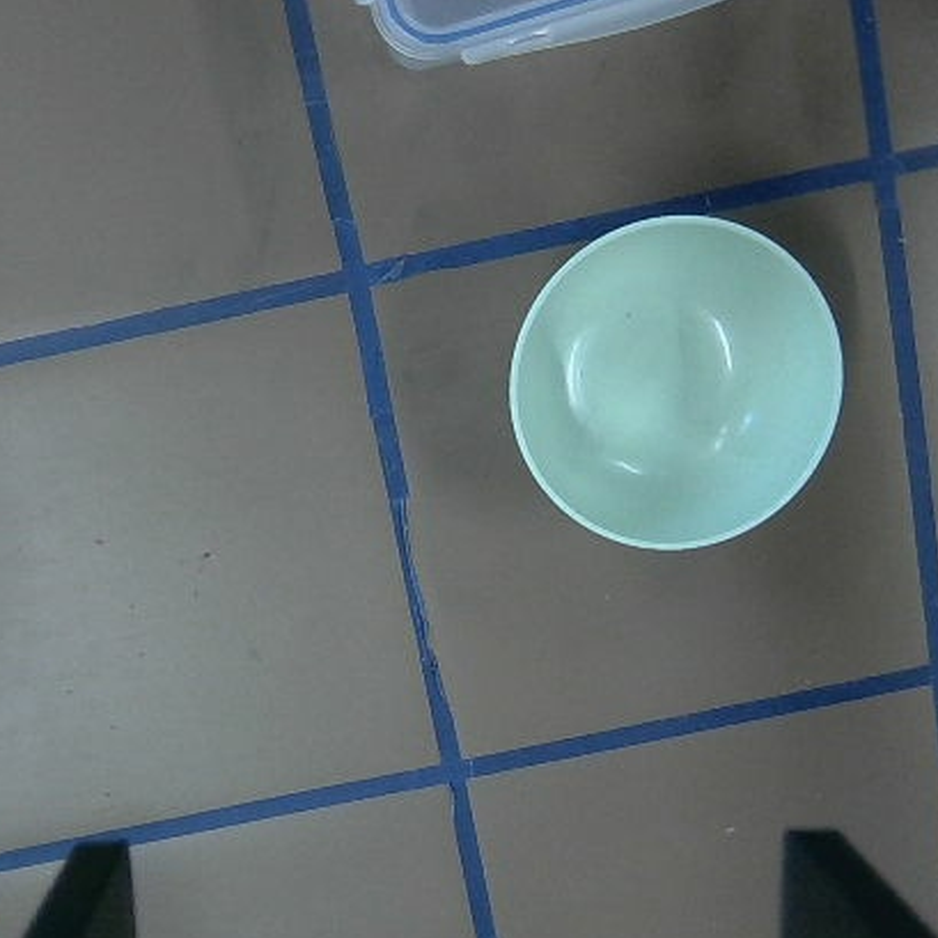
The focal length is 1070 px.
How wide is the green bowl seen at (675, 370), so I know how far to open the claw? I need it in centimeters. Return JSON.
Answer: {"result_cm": 13.4}
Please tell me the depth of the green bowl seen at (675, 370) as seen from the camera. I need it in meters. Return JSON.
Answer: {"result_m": 0.482}
